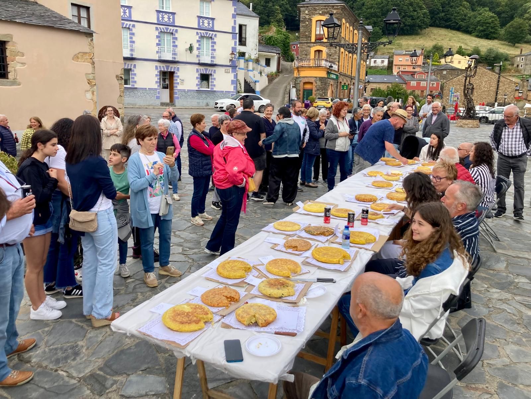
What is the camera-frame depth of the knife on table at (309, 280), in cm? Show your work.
Opposite edges: (288, 278), (336, 280)
Physical size parallel to the image plane ~ 39.2 cm
Size in pixels = sqrt((336 - 288)**2 + (280 - 278)**2) = 48 px
Focal length ~ 380 px
Distance from the camera = focal length * physical size / size in pixels = 380 * 39.2 / 48 = 310.3 cm
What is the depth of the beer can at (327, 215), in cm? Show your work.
Opposite edges: (327, 205), (326, 223)
Physical size parallel to the image plane ~ 21.7 cm
Size in pixels = sqrt((327 - 326)**2 + (223 - 205)**2) = 18 px
Distance from the camera = focal length * physical size / size in pixels = 380 * 21.7 / 18 = 458.1 cm
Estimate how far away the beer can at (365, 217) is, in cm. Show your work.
Opposite edges: (365, 207), (364, 225)
Physical size parallel to the image plane ~ 21.3 cm
Size in pixels = sqrt((365 - 364)**2 + (225 - 207)**2) = 18 px
Distance from the camera = focal length * physical size / size in pixels = 380 * 21.3 / 18 = 449.7 cm
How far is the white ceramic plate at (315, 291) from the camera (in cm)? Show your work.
Opposite edges: (305, 293), (326, 289)
Physical size parallel to the image plane ~ 16.3 cm
Size in pixels = sqrt((326 - 305)**2 + (293 - 289)**2) = 21 px
Distance from the camera = focal length * physical size / size in pixels = 380 * 16.3 / 21 = 295.0 cm
